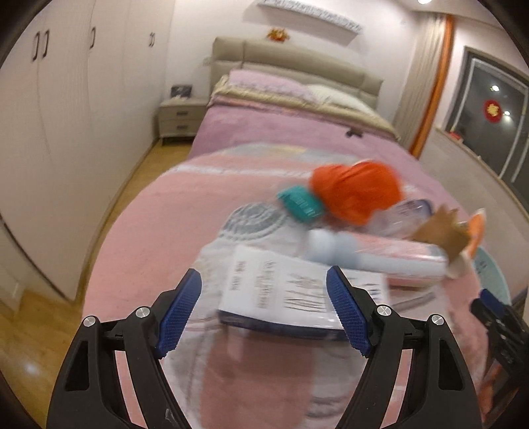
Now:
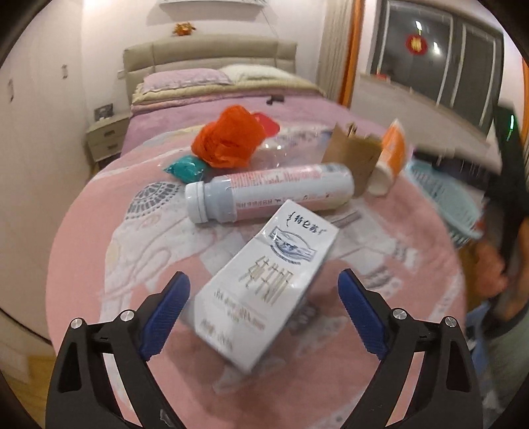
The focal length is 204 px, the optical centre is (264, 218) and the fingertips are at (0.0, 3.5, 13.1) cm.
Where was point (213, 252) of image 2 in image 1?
[319, 305]
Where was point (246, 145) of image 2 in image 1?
[374, 206]
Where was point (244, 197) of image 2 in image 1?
[370, 264]
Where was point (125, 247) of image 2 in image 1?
[218, 273]
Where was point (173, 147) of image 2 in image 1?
[272, 165]
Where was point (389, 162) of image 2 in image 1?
[470, 252]
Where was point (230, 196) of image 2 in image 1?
[357, 259]
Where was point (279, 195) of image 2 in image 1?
[395, 270]
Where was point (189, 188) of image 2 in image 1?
[319, 237]
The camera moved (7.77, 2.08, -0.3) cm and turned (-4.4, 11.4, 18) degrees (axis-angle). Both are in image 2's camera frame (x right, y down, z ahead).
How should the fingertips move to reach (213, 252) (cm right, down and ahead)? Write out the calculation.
Match in image 1: (319, 305)
Lens distortion: too large to triangulate
Estimated depth ≈ 17.3 cm
Right of the camera ≈ -4.5 cm
Down from the camera ≈ 3.0 cm
From the fingertips = (right, down, depth) − fingertips = (-4.5, 3.0, 17.3) − (0.0, 3.5, 13.1) = (-4.5, -0.5, 4.2) cm
Between the fingers? no
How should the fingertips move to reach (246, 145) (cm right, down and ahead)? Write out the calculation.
Match in image 1: (374, 206)
Lens distortion: too large to triangulate
Estimated depth ≈ 19.7 cm
Right of the camera ≈ -1.8 cm
Down from the camera ≈ -7.4 cm
From the fingertips = (right, down, depth) − fingertips = (-1.8, -7.4, 19.7) − (0.0, 3.5, 13.1) = (-1.8, -10.9, 6.6) cm
Between the fingers? no
